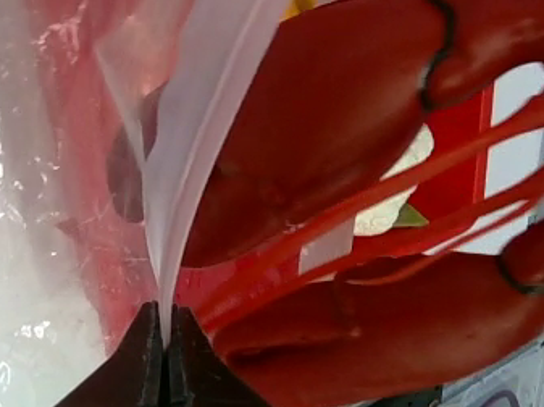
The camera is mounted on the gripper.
depth from camera for point x=525, y=293
Report lengths in inches. A rough figure will do. Leave out the unit.
6
Report the depth value at point x=435, y=314. Report lengths in inches. A rough figure will do. Leave out the unit.
6
If I'm looking through this camera, how far away is point x=139, y=328 in inches? A rough figure will do. Leave out the unit.
5
Report the depth value at point x=527, y=377. Report lengths in inches. A rough figure will do. Leave out the unit.
31
How far would I have to move to get from point x=139, y=328 to point x=525, y=293 in a straight line in inches? A rough figure will do. Leave out the unit.
3
Could you estimate how far point x=518, y=257 is from the camera in inches? A rough figure will do. Leave out the unit.
6
Is the distance from the camera to point x=194, y=381 smaller than the distance from the camera to point x=29, y=344? Yes or no?
Yes
